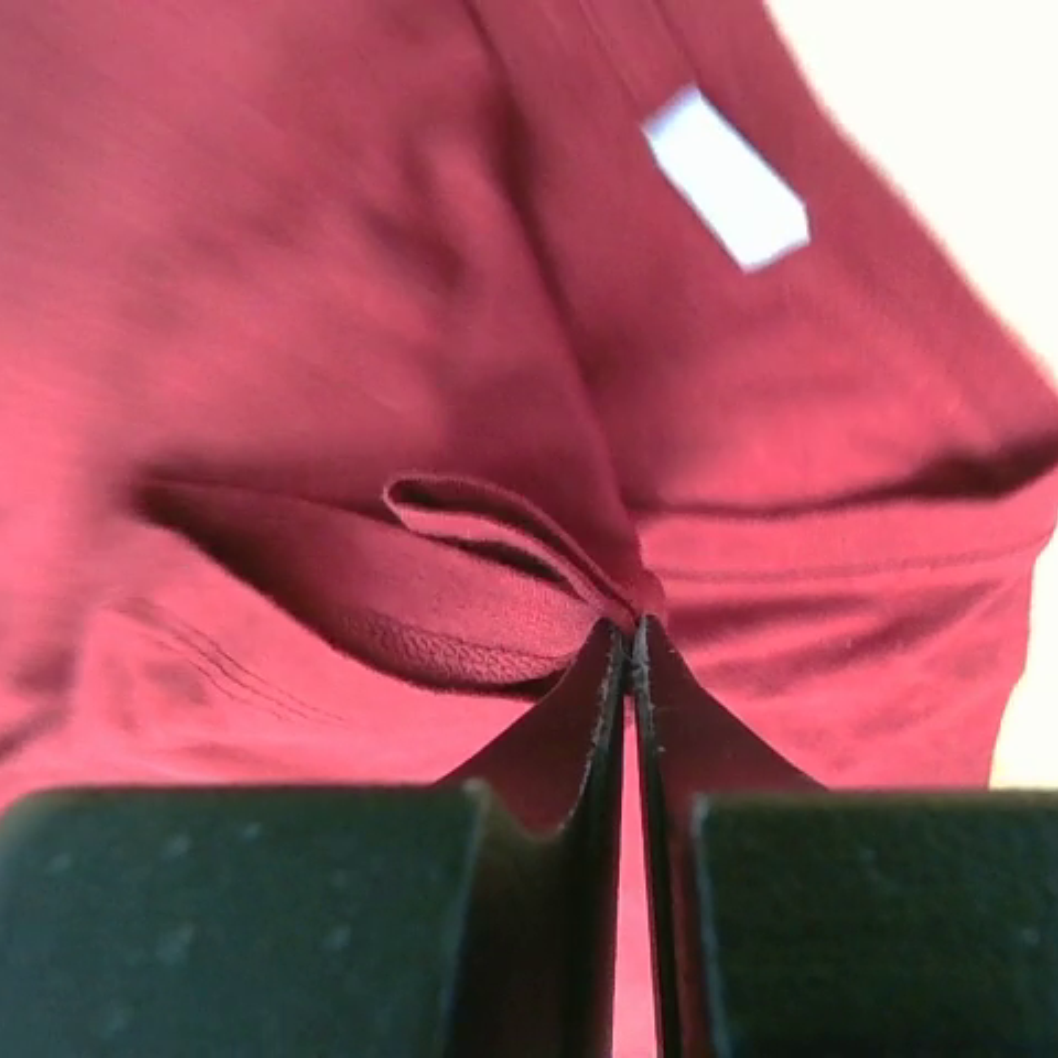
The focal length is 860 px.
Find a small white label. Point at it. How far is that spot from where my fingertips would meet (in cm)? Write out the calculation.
Where the fingertips would meet: pixel (631, 642), depth ≈ 14.9 cm
Small white label: pixel (732, 188), depth ≈ 14.9 cm
Forward = object depth - fingertip depth = 14.9 - 14.9 = 0.0 cm
Right of the fingertips ≈ 1.8 cm
Down from the fingertips ≈ -7.9 cm
Distance = √(forward² + right² + down²) = √(0.0² + 1.8² + (-7.9)²) = 8.1 cm
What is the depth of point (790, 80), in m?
0.14
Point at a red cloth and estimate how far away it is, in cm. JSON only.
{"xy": [362, 375], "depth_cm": 16.3}
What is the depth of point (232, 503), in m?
0.18
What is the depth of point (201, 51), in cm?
12.8
